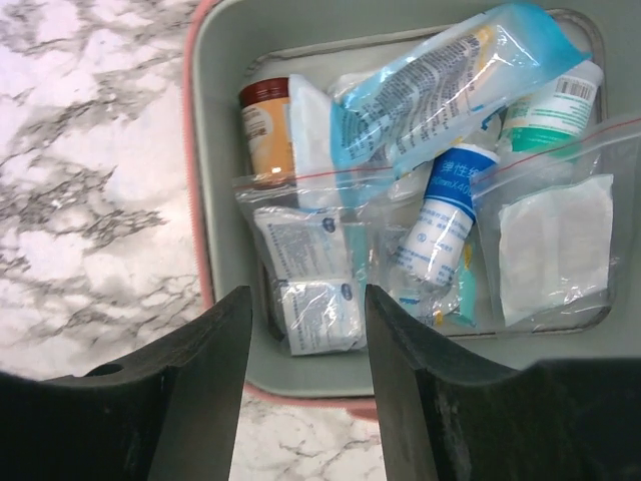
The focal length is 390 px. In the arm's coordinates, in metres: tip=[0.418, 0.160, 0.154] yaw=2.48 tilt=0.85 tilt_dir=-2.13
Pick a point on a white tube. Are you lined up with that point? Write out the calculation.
White tube: pixel (446, 215)
Going straight down, the gripper lands at: (331, 270)
Gap right in the picture: about 0.065 m
Gap up in the picture: about 0.032 m
Picture right, in the arm's axes = (cos(yaw), sin(yaw)) = (cos(2.48), sin(2.48)) = (-0.789, 0.614)
Picture up, in the arm's axes = (-sin(yaw), cos(yaw)) = (-0.614, -0.789)
Move = gap right * picture right + gap up * picture up = 0.065 * (-0.789, 0.614) + 0.032 * (-0.614, -0.789) = (-0.071, 0.015) m
Goal = tip + move = (0.418, 0.160) + (-0.071, 0.015) = (0.347, 0.175) m
Length of the move = sqrt((-0.071)^2 + 0.015^2) = 0.073 m
Lined up (within 0.02 m)? 0.073 >= 0.02, so no
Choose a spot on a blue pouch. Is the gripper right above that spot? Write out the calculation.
Blue pouch: pixel (450, 80)
Going straight down, the gripper lands at: (331, 270)
Gap right in the picture: about 0.069 m
Gap up in the picture: about 0.107 m
Picture right, in the arm's axes = (cos(yaw), sin(yaw)) = (cos(2.48), sin(2.48)) = (-0.789, 0.614)
Picture up, in the arm's axes = (-sin(yaw), cos(yaw)) = (-0.614, -0.789)
Move = gap right * picture right + gap up * picture up = 0.069 * (-0.789, 0.614) + 0.107 * (-0.614, -0.789) = (-0.120, -0.042) m
Goal = tip + move = (0.418, 0.160) + (-0.120, -0.042) = (0.298, 0.118) m
Length of the move = sqrt((-0.120)^2 + (-0.042)^2) = 0.127 m
Lined up (within 0.02 m)? 0.127 >= 0.02, so no
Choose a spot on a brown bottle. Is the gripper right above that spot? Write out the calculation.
Brown bottle: pixel (266, 129)
Going straight down, the gripper lands at: (331, 270)
Gap right in the picture: about -0.037 m
Gap up in the picture: about 0.085 m
Picture right, in the arm's axes = (cos(yaw), sin(yaw)) = (cos(2.48), sin(2.48)) = (-0.789, 0.614)
Picture up, in the arm's axes = (-sin(yaw), cos(yaw)) = (-0.614, -0.789)
Move = gap right * picture right + gap up * picture up = -0.037 * (-0.789, 0.614) + 0.085 * (-0.614, -0.789) = (-0.023, -0.090) m
Goal = tip + move = (0.418, 0.160) + (-0.023, -0.090) = (0.395, 0.070) m
Length of the move = sqrt((-0.023)^2 + (-0.090)^2) = 0.093 m
Lined up (within 0.02 m)? 0.093 >= 0.02, so no
